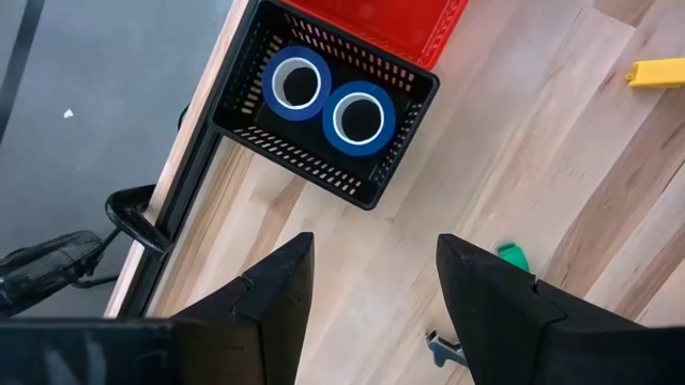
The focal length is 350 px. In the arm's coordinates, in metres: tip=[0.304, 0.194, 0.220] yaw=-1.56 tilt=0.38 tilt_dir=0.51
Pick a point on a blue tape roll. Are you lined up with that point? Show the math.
Blue tape roll: at (295, 57)
Spot straight below the gripper: (400, 212)
Error right in the image ≈ -0.086 m
Error up in the image ≈ 0.134 m
Image right, in the arm's axes = (cos(yaw), sin(yaw)) = (cos(-1.56), sin(-1.56)) = (0.011, -1.000)
Image up, in the arm's axes = (-sin(yaw), cos(yaw)) = (1.000, 0.011)
Move = error right × image right + error up × image up = -0.086 × (0.011, -1.000) + 0.134 × (1.000, 0.011) = (0.133, 0.087) m
New position = tip + move = (0.304, 0.194) + (0.133, 0.087) = (0.437, 0.281) m
Length of the move = √(0.133² + 0.087²) = 0.159 m
Lined up (within 0.02 m)? 0.159 ≥ 0.02, so no
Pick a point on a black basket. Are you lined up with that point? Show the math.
Black basket: at (353, 176)
Spot straight below the gripper: (400, 212)
Error right in the image ≈ -0.042 m
Error up in the image ≈ 0.033 m
Image right, in the arm's axes = (cos(yaw), sin(yaw)) = (cos(-1.56), sin(-1.56)) = (0.011, -1.000)
Image up, in the arm's axes = (-sin(yaw), cos(yaw)) = (1.000, 0.011)
Move = error right × image right + error up × image up = -0.042 × (0.011, -1.000) + 0.033 × (1.000, 0.011) = (0.033, 0.042) m
New position = tip + move = (0.304, 0.194) + (0.033, 0.042) = (0.337, 0.236) m
Length of the move = √(0.033² + 0.042²) = 0.053 m
Lined up (within 0.02 m)? 0.053 ≥ 0.02, so no
